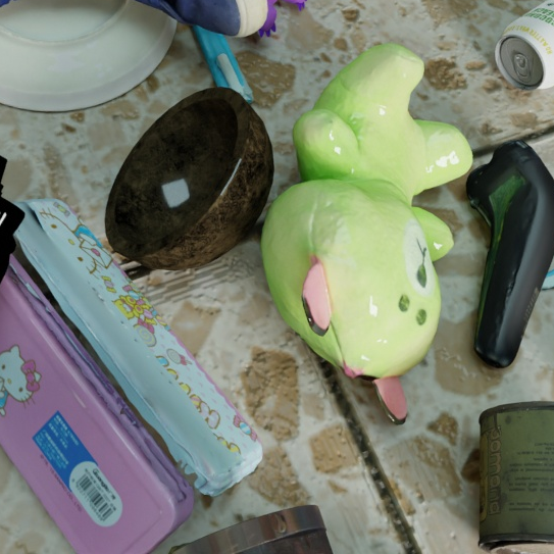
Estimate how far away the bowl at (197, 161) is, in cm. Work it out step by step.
Edge pixels: (190, 94), (190, 268)
Physical size ≈ 10.8 cm
Apparent size = 268 - 94 = 174 px
Focal length ≈ 940 px
Depth = focal length · physical size / apparent size = 940 · 10.8 / 174 = 58.3 cm
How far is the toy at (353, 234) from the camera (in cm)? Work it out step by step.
Edge pixels: (399, 44), (332, 364)
Physical size ≈ 20.0 cm
Apparent size = √((399 - 332)² + (364 - 44)²) = 327 px
Depth = focal length · physical size / apparent size = 940 · 20.0 / 327 = 57.5 cm
